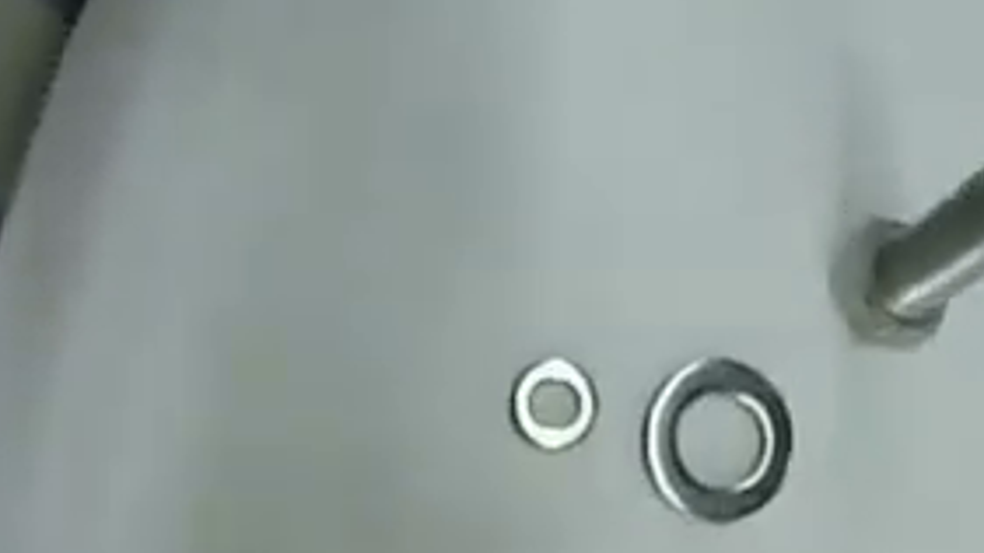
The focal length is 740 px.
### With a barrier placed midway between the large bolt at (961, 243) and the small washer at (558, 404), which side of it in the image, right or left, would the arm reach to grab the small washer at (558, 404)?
left

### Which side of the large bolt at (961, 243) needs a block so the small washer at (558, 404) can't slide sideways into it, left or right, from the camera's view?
left

